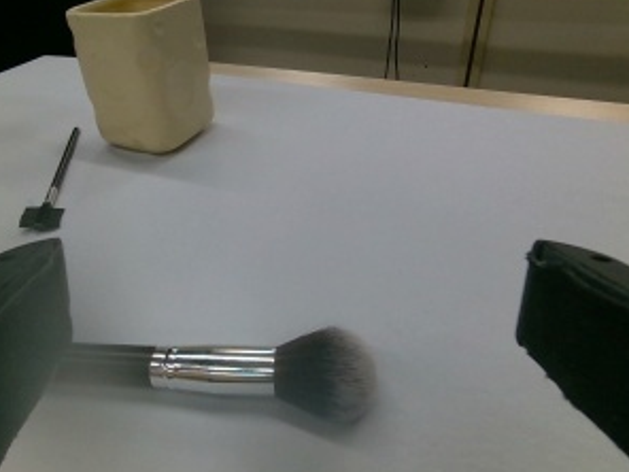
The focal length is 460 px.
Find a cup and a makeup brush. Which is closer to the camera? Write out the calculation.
Cup: pixel (137, 28), depth ~ 30.9 cm
Makeup brush: pixel (315, 371), depth ~ 16.9 cm
Compare the depths: 16.9 < 30.9
Answer: makeup brush
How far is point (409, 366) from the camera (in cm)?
19.2
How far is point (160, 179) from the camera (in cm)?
34.1
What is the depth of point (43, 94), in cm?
52.7
